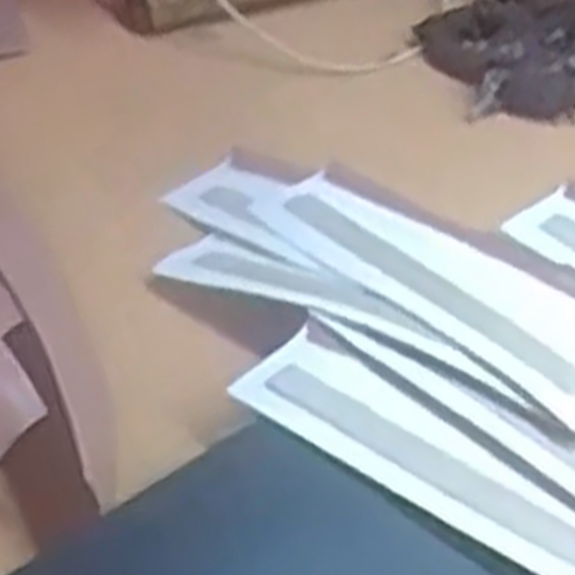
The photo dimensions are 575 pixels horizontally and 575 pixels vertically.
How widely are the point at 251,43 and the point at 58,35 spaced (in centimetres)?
9.4

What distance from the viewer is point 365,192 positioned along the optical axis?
0.532 meters

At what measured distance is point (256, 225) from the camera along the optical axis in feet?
1.685

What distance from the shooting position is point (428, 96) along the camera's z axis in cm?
59.0

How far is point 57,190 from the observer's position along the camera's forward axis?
1.755 ft

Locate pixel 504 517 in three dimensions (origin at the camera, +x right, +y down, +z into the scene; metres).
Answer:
(0.064, 0.068, 0.402)

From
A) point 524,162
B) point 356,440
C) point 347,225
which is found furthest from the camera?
point 524,162

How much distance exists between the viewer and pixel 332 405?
434mm

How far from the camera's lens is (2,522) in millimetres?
404

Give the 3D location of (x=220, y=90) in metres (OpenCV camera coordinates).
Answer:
(-0.030, -0.088, 0.586)

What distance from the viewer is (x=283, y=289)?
47.3 centimetres

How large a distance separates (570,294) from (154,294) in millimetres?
150

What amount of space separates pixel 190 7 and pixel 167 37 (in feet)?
0.057

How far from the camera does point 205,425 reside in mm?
436

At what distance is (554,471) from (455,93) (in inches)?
9.11

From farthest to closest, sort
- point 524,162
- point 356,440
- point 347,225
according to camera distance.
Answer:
point 524,162, point 347,225, point 356,440

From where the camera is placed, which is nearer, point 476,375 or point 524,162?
point 476,375

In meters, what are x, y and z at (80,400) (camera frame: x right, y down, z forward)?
(-0.070, 0.038, 0.443)

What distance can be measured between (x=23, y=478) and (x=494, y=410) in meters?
0.149

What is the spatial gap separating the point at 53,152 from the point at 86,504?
20.3cm

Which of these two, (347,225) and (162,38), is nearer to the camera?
(347,225)

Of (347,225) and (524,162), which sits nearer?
(347,225)

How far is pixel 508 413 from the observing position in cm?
42.5
